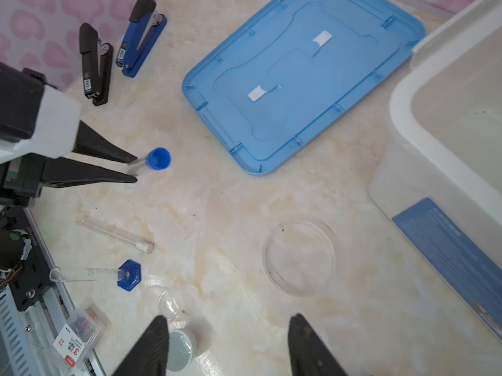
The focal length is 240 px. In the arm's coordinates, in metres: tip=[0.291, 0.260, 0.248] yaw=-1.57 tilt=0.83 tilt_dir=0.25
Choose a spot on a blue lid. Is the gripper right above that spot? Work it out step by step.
Blue lid: at (311, 54)
Where the gripper would land: (271, 294)
Gap right in the picture ≈ 0.090 m
Gap up in the picture ≈ 0.349 m
Picture right, in the arm's axes = (cos(yaw), sin(yaw)) = (cos(-1.57), sin(-1.57)) = (0.001, -1.000)
Picture up, in the arm's axes = (-sin(yaw), cos(yaw)) = (1.000, 0.001)
Move = gap right × picture right + gap up × picture up = 0.090 × (0.001, -1.000) + 0.349 × (1.000, 0.001) = (0.349, -0.090) m
Target = tip + move = (0.291, 0.260) + (0.349, -0.090) = (0.640, 0.170) m
Length of the move = √(0.349² + (-0.090)²) = 0.360 m
Lined up (within 0.02 m)? 0.360 ≥ 0.02, so no
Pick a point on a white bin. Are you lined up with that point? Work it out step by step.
White bin: at (469, 185)
Where the gripper would land: (271, 294)
Gap right in the picture ≈ 0.138 m
Gap up in the picture ≈ 0.067 m
Picture right, in the arm's axes = (cos(yaw), sin(yaw)) = (cos(-1.57), sin(-1.57)) = (0.001, -1.000)
Picture up, in the arm's axes = (-sin(yaw), cos(yaw)) = (1.000, 0.001)
Move = gap right × picture right + gap up × picture up = 0.138 × (0.001, -1.000) + 0.067 × (1.000, 0.001) = (0.067, -0.138) m
Target = tip + move = (0.291, 0.260) + (0.067, -0.138) = (0.358, 0.122) m
Length of the move = √(0.067² + (-0.138)²) = 0.153 m
Lined up (within 0.02 m)? 0.153 ≥ 0.02, so no
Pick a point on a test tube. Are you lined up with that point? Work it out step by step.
Test tube: at (155, 161)
Where the gripper would land: (271, 294)
Gap right in the picture ≈ -0.065 m
Gap up in the picture ≈ 0.096 m
Picture right, in the arm's axes = (cos(yaw), sin(yaw)) = (cos(-1.57), sin(-1.57)) = (0.001, -1.000)
Picture up, in the arm's axes = (-sin(yaw), cos(yaw)) = (1.000, 0.001)
Move = gap right × picture right + gap up × picture up = -0.065 × (0.001, -1.000) + 0.096 × (1.000, 0.001) = (0.096, 0.065) m
Target = tip + move = (0.291, 0.260) + (0.096, 0.065) = (0.387, 0.325) m
Length of the move = √(0.096² + 0.065²) = 0.116 m
Lined up (within 0.02 m)? 0.116 ≥ 0.02, so no
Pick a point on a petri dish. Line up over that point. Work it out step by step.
Petri dish: at (299, 251)
Where the gripper would land: (271, 294)
Gap right in the picture ≈ 0.041 m
Gap up in the picture ≈ 0.050 m
Picture right, in the arm's axes = (cos(yaw), sin(yaw)) = (cos(-1.57), sin(-1.57)) = (0.001, -1.000)
Picture up, in the arm's axes = (-sin(yaw), cos(yaw)) = (1.000, 0.001)
Move = gap right × picture right + gap up × picture up = 0.041 × (0.001, -1.000) + 0.050 × (1.000, 0.001) = (0.050, -0.041) m
Target = tip + move = (0.291, 0.260) + (0.050, -0.041) = (0.341, 0.219) m
Length of the move = √(0.050² + (-0.041)²) = 0.065 m
Lined up already (within 0.02 m)? 0.065 ≥ 0.02, so no
